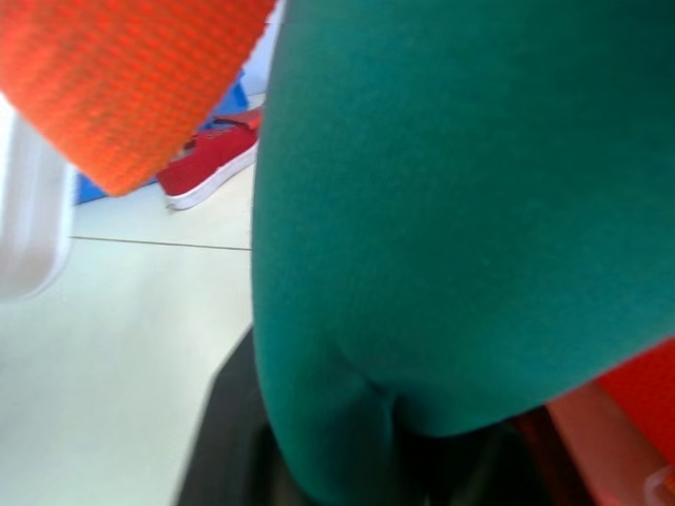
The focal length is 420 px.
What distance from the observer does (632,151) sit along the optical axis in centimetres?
4.8

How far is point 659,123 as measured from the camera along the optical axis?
4.6 centimetres

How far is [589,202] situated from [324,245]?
0.034 meters

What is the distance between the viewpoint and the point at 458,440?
0.198ft

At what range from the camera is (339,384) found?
2.27 inches

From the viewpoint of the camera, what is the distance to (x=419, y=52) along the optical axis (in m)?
0.048

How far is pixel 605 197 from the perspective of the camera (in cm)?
5.1

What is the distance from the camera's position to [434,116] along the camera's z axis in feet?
0.165

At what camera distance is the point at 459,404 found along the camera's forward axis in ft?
0.192

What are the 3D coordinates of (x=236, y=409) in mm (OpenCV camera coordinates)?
(-14, 23, 60)

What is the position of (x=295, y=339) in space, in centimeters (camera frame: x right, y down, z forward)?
(-0.5, 1.2, 5.6)

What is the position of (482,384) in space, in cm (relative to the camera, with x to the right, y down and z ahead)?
(2.1, 1.8, 5.7)

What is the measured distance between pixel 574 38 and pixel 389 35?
0.79 inches

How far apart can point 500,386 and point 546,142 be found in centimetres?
3.3

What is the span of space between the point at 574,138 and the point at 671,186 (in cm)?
1.3

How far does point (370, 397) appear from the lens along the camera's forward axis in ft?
0.193
